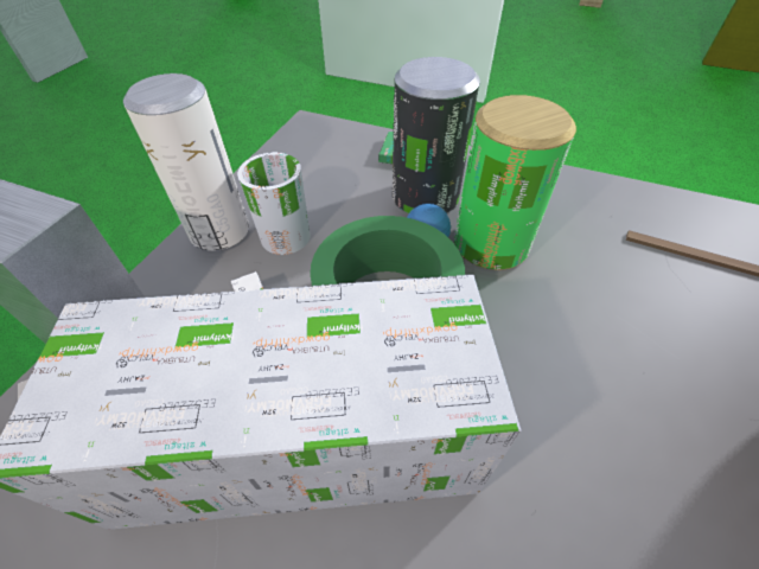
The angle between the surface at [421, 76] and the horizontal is 0°.
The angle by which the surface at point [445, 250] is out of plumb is 90°.
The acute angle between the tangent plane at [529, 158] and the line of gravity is 0°.
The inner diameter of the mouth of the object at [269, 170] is 4.2 cm.
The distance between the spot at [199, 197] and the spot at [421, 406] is 24.5 cm.
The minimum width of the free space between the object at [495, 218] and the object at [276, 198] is 12.8 cm.
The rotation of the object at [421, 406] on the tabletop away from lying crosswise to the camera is 5°.
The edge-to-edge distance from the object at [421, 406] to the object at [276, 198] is 11.9 cm.
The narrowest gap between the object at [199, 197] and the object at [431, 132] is 13.8 cm.
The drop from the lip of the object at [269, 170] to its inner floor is 7.0 cm.
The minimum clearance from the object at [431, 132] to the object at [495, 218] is 1.9 cm.
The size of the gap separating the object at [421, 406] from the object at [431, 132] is 15.3 cm.
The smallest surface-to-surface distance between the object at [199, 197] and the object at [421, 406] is 12.7 cm.
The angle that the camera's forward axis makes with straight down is 40°.
